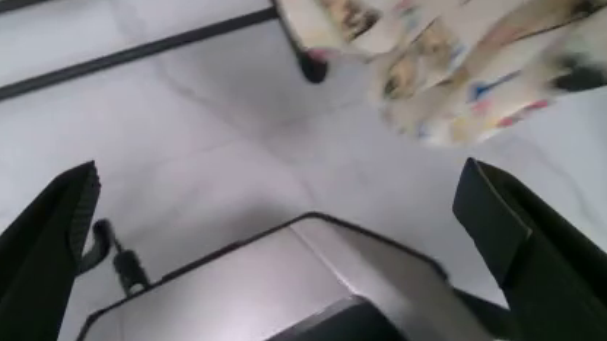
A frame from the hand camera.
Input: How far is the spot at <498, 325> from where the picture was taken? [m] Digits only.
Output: 0.529
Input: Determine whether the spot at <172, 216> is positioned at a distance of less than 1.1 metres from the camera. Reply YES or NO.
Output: YES.
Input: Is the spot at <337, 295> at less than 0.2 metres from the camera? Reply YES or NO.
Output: NO.
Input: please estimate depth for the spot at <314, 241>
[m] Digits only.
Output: 0.473
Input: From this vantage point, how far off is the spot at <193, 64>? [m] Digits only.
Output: 0.769
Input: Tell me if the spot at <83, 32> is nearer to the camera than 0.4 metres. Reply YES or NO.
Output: NO.
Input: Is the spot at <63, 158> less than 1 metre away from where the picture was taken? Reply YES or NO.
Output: YES.
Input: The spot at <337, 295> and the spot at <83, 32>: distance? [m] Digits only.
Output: 0.581
